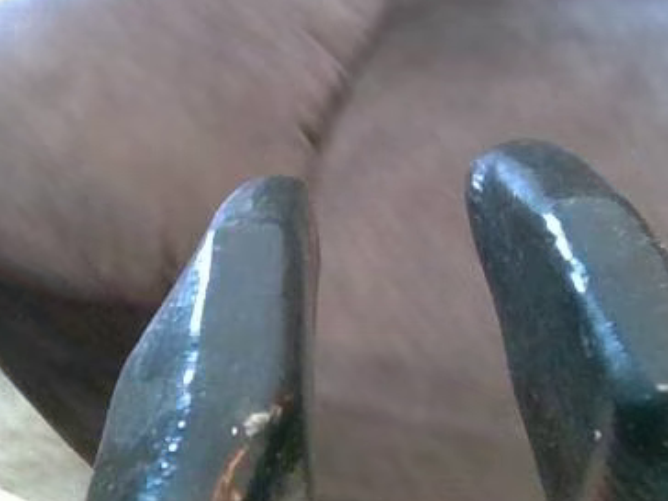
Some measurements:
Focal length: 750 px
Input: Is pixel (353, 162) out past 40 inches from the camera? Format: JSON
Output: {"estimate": false}
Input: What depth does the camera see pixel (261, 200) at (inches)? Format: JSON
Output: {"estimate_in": 3.1}
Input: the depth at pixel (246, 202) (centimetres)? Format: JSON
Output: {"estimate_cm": 8.0}
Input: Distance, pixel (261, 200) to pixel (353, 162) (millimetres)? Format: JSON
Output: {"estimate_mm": 437}
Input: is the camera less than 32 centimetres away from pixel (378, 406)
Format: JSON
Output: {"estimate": false}
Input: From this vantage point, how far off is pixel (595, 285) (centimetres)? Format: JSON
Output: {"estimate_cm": 6.4}
